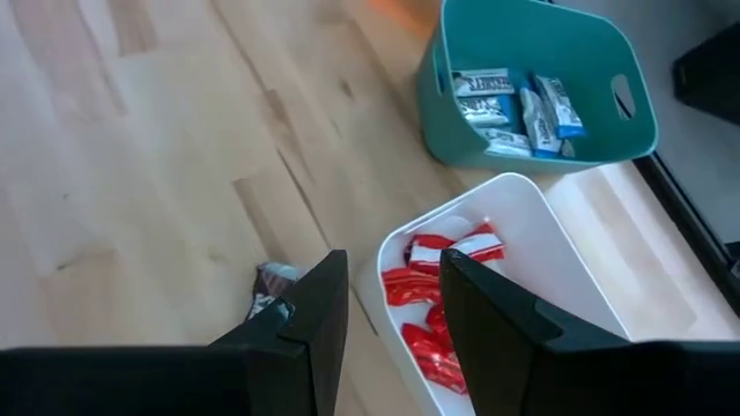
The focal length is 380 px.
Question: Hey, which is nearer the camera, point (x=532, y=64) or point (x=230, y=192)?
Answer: point (x=230, y=192)

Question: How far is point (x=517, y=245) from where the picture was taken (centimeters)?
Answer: 30.0

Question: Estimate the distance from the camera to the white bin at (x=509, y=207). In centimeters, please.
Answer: 28.9

